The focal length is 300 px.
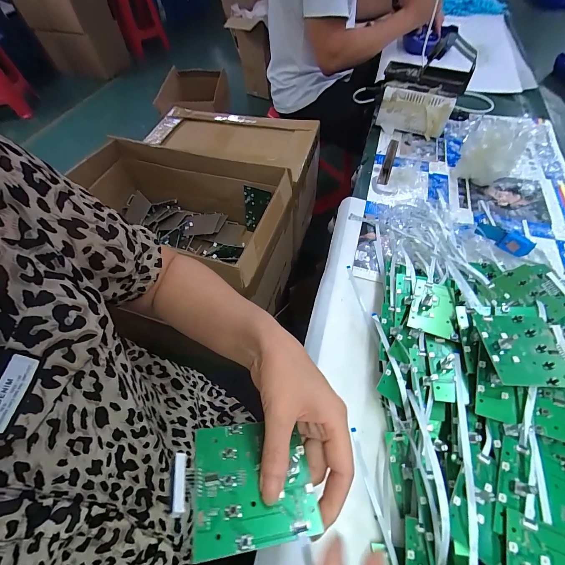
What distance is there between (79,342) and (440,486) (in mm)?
323

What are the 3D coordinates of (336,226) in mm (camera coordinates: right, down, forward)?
(93, -98, 513)

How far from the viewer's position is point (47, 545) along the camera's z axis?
206mm

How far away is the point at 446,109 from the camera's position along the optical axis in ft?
1.942

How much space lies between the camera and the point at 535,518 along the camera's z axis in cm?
23.5

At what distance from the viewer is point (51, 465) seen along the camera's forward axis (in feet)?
0.678

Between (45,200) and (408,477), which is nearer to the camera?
(45,200)

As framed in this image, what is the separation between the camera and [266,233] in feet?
2.113

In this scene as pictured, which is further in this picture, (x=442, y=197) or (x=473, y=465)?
(x=442, y=197)

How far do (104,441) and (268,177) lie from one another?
2.042 ft

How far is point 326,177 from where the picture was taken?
4.969 ft

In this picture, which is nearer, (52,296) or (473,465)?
(52,296)

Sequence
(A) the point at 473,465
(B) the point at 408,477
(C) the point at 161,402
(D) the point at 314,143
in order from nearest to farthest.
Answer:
(A) the point at 473,465 → (B) the point at 408,477 → (C) the point at 161,402 → (D) the point at 314,143

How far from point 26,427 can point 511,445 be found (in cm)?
38.1

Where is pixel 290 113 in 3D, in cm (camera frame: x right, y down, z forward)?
(2.8, -61.9, 108.2)

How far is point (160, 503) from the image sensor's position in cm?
28.5

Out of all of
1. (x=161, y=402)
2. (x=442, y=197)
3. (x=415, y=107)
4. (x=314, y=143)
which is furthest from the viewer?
(x=314, y=143)

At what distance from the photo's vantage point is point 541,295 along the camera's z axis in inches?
14.59

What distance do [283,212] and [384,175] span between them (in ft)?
0.747

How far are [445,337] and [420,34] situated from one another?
1089 millimetres

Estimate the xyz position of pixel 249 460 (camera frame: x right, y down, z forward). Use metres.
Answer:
(-0.024, 0.129, 0.213)

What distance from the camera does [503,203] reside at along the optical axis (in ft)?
1.774

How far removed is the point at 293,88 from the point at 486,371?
1094 millimetres
